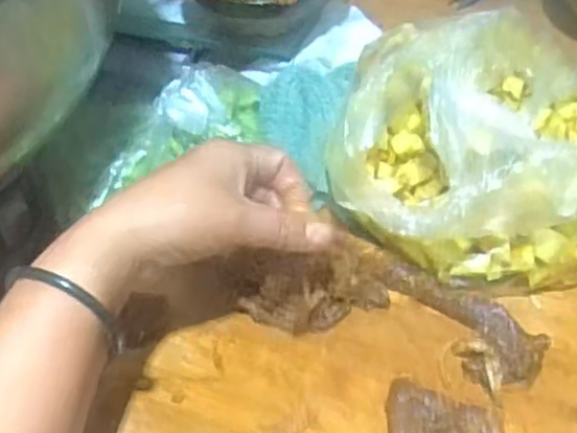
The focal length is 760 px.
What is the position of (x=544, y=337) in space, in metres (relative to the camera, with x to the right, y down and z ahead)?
(0.134, 0.063, 0.416)

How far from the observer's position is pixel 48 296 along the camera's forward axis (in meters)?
0.321

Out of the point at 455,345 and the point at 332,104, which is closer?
the point at 455,345

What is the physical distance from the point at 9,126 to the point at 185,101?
0.125 meters

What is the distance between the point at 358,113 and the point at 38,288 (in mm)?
215

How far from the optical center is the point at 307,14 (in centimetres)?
60.2

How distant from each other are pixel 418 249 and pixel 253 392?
124 millimetres

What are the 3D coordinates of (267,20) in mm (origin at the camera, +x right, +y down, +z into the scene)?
(-16, -148, 571)

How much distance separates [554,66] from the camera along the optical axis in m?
0.529

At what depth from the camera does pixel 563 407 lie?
15.57 inches

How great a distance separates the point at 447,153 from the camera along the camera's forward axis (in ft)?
1.363

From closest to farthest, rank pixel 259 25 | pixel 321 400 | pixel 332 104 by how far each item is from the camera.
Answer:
1. pixel 321 400
2. pixel 332 104
3. pixel 259 25

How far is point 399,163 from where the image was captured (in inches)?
19.59

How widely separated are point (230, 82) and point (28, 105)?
0.193 metres

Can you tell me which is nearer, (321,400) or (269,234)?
(269,234)

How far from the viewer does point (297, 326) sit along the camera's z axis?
430mm

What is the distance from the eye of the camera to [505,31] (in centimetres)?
54.8

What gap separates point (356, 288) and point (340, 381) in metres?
0.053

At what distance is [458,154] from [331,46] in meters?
0.208

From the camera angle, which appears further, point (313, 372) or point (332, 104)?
point (332, 104)

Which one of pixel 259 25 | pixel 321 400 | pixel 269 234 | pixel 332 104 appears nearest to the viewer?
pixel 269 234

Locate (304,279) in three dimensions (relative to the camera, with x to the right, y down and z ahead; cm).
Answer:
(0.8, 3.3, 40.5)

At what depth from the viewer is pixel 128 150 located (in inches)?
18.34
